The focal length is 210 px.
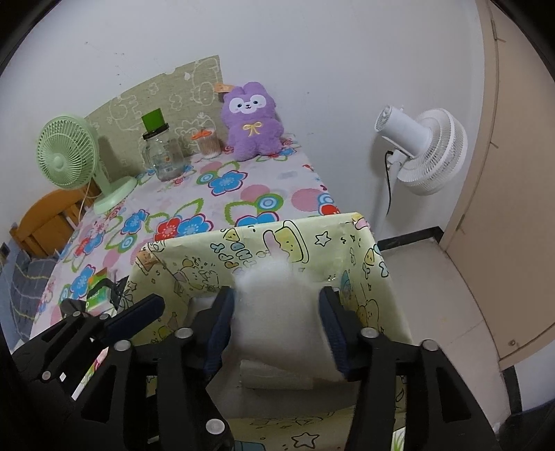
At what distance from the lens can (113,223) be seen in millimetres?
405

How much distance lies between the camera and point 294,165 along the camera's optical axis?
429 millimetres

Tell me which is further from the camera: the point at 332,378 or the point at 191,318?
the point at 191,318

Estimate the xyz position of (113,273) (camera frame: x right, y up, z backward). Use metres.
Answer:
(-0.282, -0.063, -0.290)

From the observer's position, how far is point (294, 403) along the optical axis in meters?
0.14

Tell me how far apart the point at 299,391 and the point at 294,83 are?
65.7 cm

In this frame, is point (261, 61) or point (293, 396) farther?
point (261, 61)

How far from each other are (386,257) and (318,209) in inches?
37.12

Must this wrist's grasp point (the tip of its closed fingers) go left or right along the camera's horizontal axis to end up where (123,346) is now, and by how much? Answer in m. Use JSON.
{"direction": "left", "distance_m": 0.062}

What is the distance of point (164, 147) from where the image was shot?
0.44 m

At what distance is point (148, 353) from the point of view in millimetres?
65

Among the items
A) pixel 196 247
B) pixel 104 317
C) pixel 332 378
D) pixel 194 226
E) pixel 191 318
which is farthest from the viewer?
pixel 194 226

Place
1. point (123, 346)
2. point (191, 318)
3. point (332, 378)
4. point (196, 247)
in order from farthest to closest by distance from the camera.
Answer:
point (191, 318), point (196, 247), point (332, 378), point (123, 346)

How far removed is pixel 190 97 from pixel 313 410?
2.258 feet

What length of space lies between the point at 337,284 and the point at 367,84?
2.072 ft

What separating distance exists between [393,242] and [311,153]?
75.2cm

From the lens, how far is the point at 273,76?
1.525 feet

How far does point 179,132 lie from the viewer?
53.5cm

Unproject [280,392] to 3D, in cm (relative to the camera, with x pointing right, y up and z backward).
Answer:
(0.4, -13.3, -14.9)

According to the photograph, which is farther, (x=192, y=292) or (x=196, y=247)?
(x=192, y=292)

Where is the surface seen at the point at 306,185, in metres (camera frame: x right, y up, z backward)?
(0.056, 0.094, -0.372)

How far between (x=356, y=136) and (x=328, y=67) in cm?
25.2

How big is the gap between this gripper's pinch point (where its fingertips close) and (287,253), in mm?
54

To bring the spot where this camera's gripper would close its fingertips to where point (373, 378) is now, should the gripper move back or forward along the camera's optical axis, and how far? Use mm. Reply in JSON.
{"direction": "back", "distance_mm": 78}

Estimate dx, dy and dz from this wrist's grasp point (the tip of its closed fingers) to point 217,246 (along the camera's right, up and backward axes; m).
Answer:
(-0.049, 0.029, -0.040)

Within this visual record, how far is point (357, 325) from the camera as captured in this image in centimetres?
8.3

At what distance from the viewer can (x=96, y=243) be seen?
366mm
